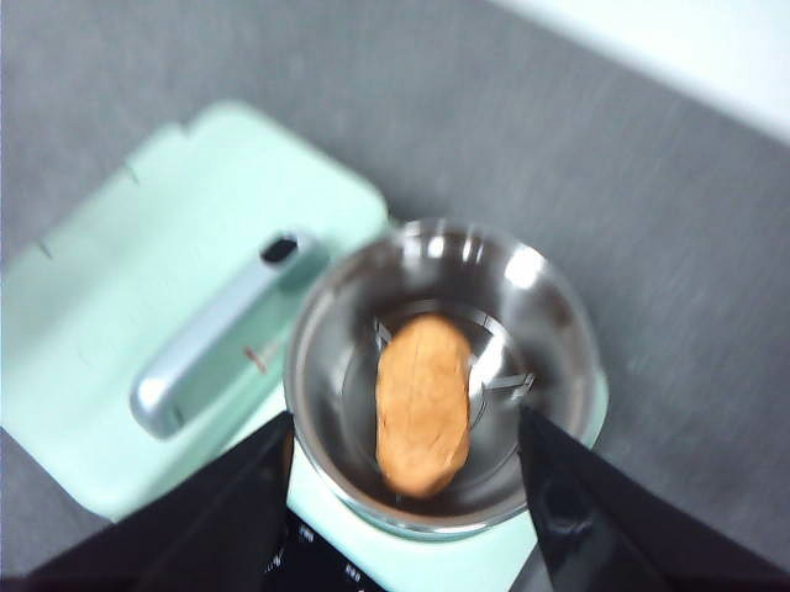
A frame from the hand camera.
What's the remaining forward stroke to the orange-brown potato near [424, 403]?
5.1 inches.

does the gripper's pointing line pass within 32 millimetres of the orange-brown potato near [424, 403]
No.

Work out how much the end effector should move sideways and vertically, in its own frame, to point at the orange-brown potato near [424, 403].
Right 0.3 inches, then down 3.0 inches.

